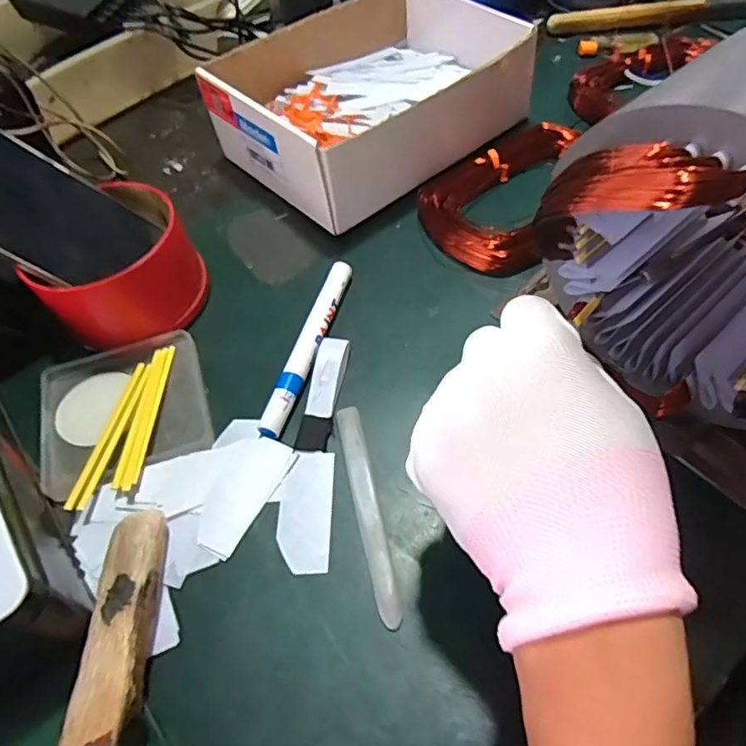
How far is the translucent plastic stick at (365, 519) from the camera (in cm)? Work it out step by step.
Edge pixels: (344, 408), (395, 630)
Real span ≈ 12.9 cm
Span in the image = √((395 - 344)² + (630 - 408)²) = 228 px
Focal length ≈ 570 px
Depth = focal length × real span / span in the image = 570 × 12.9 / 228 = 32.2 cm
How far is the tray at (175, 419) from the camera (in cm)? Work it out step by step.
Edge pixels: (40, 439), (206, 392)
Real span ≈ 11.1 cm
Span in the image = √((206 - 40)² + (439 - 392)²) = 173 px
Depth = focal length × real span / span in the image = 570 × 11.1 / 173 = 36.6 cm
